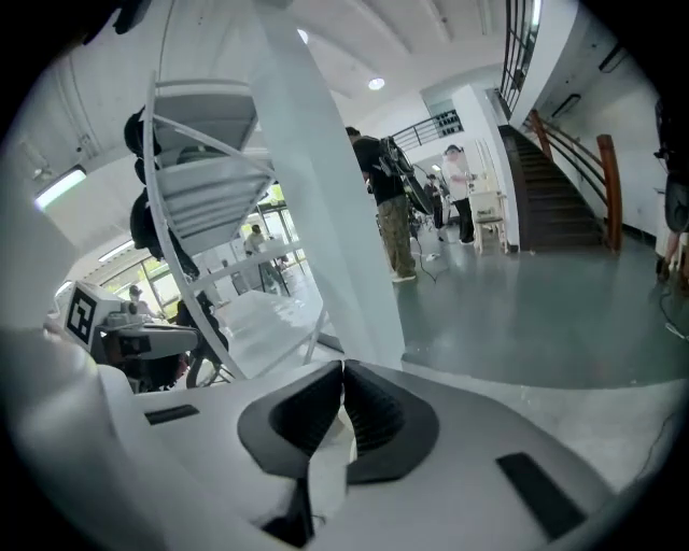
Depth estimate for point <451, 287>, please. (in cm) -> 129.7
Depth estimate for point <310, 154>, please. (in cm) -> 41.9
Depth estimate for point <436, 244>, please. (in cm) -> 278.2
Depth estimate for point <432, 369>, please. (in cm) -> 67.9
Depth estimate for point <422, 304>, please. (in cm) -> 122.9
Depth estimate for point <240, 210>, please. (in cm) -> 108.7
